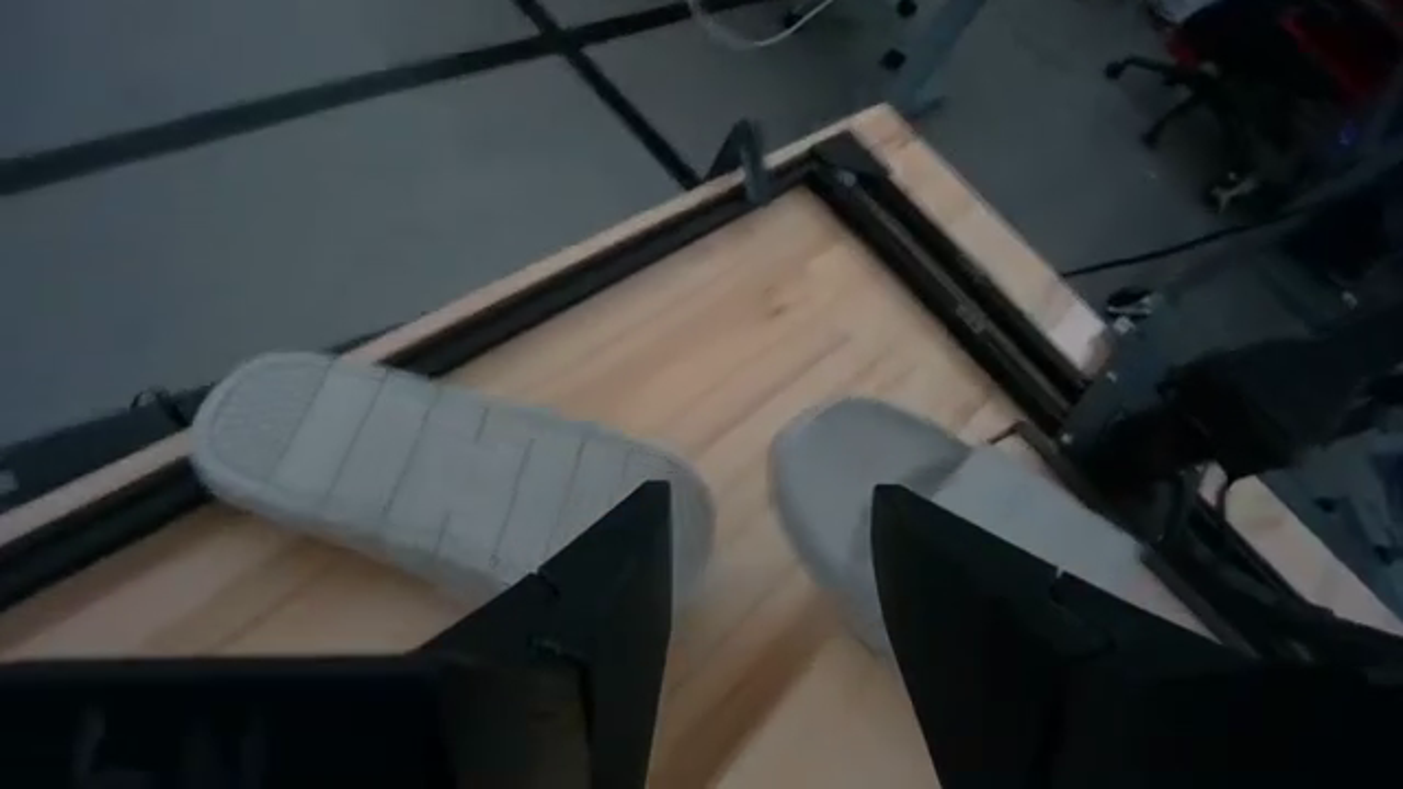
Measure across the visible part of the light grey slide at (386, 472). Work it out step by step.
Real span ≈ 25.1 cm
Edges: (196, 421), (704, 558)
Apparent span = √((704 − 196)² + (558 − 421)²) = 526 px
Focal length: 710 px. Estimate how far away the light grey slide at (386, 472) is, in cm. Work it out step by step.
Distance = focal length × real span ÷ apparent span = 710 × 25.1 ÷ 526 = 33.9 cm
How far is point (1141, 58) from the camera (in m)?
3.528
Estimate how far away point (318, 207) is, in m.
1.512
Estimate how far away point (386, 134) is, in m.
1.670
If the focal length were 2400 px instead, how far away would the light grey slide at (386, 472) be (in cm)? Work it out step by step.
Distance = focal length × real span ÷ apparent span = 2400 × 25.1 ÷ 526 = 114.5 cm
